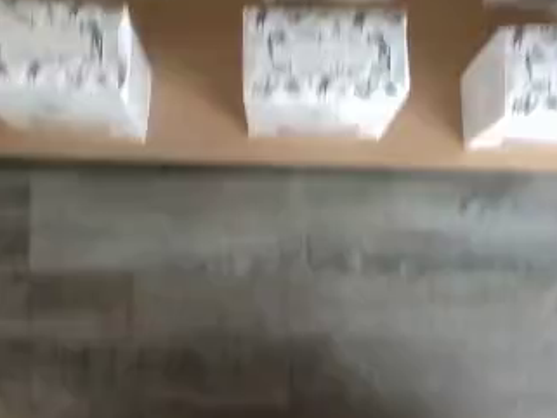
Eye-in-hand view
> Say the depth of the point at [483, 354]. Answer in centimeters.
Around 99.3 cm.
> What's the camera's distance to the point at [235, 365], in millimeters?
About 992 mm from the camera.
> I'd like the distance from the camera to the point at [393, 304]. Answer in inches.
39.3 in from the camera.
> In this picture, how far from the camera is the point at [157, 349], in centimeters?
About 99.3 cm from the camera.
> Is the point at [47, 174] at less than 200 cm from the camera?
yes
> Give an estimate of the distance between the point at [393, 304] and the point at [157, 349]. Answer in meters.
About 0.229 m, straight-line.
